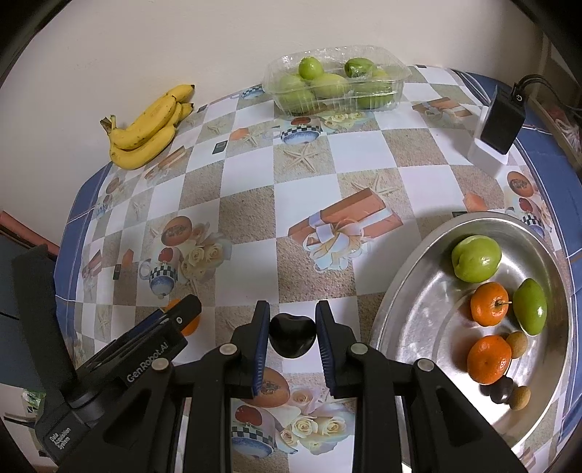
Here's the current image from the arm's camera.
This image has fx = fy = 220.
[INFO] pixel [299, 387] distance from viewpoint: 0.159 m.
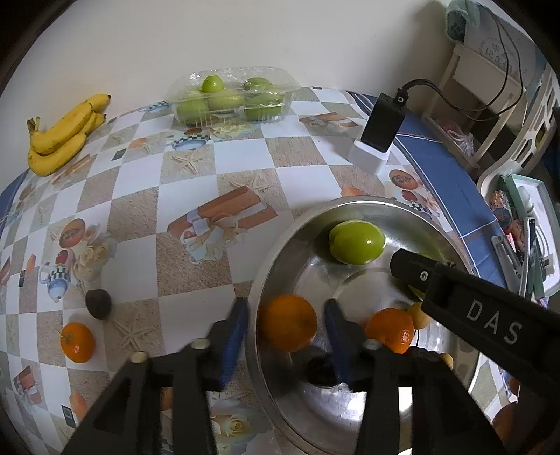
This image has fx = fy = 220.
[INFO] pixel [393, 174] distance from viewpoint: 0.259 m.
